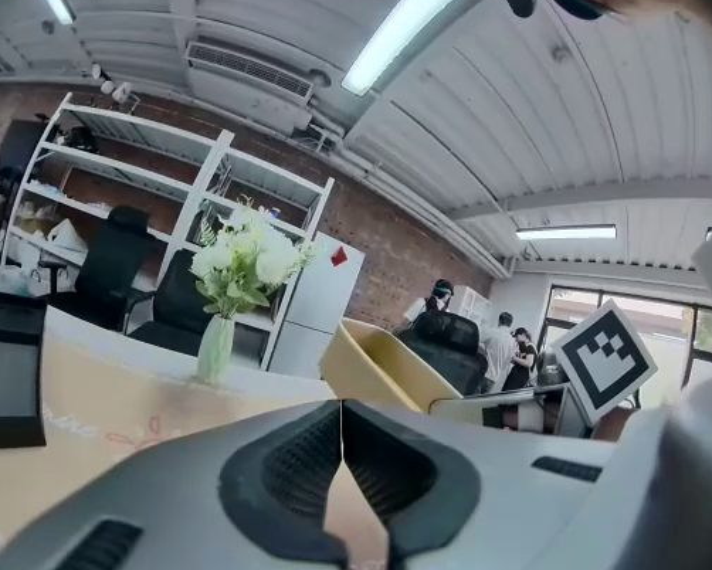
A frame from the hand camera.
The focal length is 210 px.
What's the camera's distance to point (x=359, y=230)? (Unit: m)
2.65 m
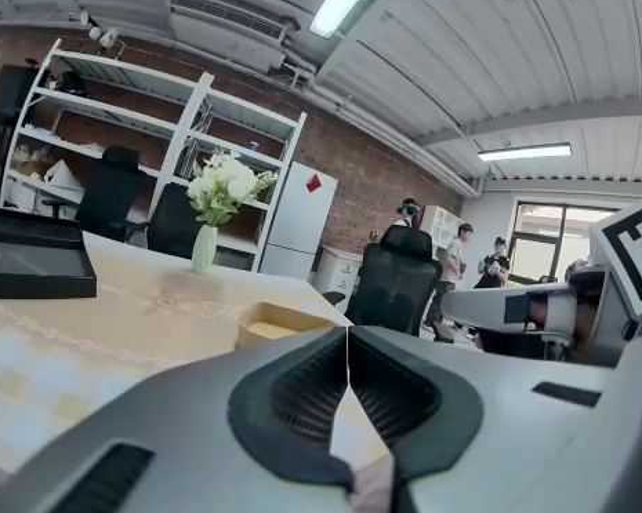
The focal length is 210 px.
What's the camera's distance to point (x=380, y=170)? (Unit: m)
2.87 m
